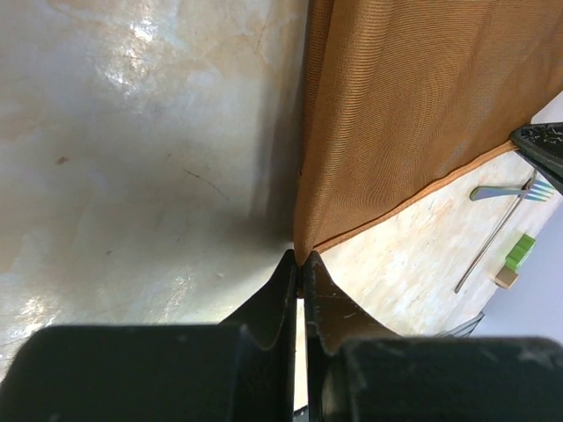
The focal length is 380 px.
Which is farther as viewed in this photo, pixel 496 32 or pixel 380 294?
pixel 380 294

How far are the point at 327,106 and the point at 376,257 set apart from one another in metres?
0.131

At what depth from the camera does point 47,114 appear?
0.073m

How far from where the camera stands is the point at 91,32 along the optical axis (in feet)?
0.232

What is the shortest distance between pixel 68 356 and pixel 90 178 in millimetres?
61

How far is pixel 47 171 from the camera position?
79 millimetres

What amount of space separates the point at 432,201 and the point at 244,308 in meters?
0.176

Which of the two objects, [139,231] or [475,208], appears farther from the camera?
[475,208]

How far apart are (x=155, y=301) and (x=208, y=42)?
78 mm

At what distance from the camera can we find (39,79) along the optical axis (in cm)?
7.0

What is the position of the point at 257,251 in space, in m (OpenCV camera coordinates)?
(-0.009, 0.015, 0.141)

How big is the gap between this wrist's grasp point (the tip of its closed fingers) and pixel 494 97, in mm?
137

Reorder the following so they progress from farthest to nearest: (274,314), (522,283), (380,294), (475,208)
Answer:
(522,283), (475,208), (380,294), (274,314)

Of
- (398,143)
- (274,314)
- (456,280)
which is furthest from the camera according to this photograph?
(456,280)

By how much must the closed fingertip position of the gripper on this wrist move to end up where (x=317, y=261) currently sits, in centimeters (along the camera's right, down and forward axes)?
(0.4, -0.2, -1.9)

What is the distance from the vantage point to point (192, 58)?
85mm

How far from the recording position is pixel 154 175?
95mm

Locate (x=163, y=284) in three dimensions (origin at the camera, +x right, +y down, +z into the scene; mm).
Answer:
(-36, 23, 118)

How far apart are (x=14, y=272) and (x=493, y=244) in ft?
1.573

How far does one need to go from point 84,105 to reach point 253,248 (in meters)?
0.076

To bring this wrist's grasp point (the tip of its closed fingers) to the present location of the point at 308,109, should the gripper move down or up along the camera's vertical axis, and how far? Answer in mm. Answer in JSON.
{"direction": "up", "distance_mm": 50}

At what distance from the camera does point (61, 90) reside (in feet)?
0.239

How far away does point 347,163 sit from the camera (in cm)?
13.3

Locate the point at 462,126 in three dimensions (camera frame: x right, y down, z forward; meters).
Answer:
(0.090, -0.042, 0.183)

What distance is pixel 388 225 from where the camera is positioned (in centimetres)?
20.6

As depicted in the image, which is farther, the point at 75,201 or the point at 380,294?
the point at 380,294

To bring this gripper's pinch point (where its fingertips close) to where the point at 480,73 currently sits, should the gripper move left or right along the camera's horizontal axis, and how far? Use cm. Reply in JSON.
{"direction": "right", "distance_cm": 8.2}
